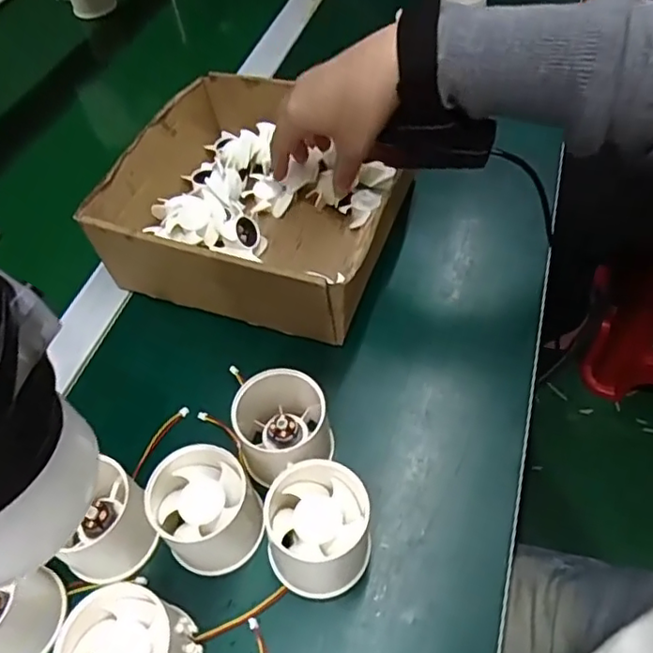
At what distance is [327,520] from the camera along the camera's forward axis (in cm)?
30.1

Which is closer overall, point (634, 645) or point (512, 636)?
point (634, 645)

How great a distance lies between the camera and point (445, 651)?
0.296m

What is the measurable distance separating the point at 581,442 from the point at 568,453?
3.4 centimetres

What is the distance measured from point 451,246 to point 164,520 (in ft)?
0.930

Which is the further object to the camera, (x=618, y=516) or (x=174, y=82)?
(x=174, y=82)

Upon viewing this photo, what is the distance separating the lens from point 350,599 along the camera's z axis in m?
0.312

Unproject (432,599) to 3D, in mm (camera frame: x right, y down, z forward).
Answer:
(55, 142, 310)

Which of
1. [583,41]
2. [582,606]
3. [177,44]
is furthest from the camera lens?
[177,44]

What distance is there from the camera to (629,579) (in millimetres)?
482

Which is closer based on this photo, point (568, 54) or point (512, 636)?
point (568, 54)

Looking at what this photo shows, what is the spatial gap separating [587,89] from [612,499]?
0.984 meters

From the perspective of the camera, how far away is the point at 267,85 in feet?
1.629

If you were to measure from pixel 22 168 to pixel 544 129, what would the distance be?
4.407ft

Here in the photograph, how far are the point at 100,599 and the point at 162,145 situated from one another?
1.137 feet

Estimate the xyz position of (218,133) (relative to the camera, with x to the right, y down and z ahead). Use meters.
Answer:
(-0.098, -0.174, 0.539)

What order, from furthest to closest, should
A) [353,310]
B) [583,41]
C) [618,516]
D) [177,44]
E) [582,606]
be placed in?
1. [177,44]
2. [618,516]
3. [582,606]
4. [353,310]
5. [583,41]

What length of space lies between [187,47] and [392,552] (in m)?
1.327

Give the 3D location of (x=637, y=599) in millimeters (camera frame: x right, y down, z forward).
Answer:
(237, 208, 454)

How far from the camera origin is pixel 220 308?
0.427m

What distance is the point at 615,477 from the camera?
3.670 feet

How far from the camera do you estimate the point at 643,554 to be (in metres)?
1.060

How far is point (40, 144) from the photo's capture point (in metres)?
1.365
